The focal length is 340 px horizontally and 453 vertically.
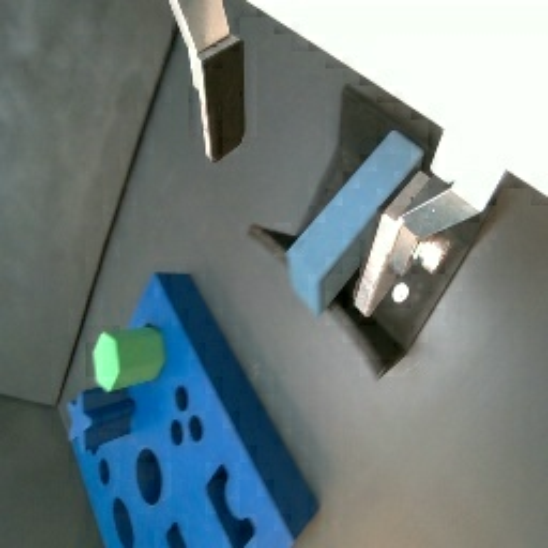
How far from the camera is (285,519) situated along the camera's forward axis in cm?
26.0

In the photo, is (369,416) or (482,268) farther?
(369,416)

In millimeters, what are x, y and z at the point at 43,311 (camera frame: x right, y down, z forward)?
(-327, 39, 485)

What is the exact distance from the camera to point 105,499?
0.38m

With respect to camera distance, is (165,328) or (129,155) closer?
(165,328)

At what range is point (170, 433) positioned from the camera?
1.074 ft

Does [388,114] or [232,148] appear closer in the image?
[232,148]

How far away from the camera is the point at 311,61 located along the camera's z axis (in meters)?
0.31

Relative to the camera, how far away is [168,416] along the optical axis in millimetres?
330

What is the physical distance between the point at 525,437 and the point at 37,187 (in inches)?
21.22

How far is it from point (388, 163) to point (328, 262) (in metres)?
0.07

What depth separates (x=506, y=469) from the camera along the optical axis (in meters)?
0.22

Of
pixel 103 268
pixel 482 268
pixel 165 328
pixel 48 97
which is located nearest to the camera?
pixel 482 268

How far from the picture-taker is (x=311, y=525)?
29.8cm

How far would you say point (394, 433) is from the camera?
0.856ft

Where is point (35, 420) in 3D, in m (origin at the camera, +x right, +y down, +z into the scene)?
(-0.363, 0.169, 0.518)

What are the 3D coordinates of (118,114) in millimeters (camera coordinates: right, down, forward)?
(-187, -153, 418)

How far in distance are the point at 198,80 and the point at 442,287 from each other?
19.4cm

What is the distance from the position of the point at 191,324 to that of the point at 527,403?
27.3cm

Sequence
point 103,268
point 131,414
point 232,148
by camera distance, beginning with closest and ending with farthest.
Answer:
point 232,148
point 131,414
point 103,268

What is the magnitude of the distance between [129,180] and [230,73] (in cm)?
34.5

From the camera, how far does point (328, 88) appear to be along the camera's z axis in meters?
0.30

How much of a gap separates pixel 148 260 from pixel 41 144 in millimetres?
170
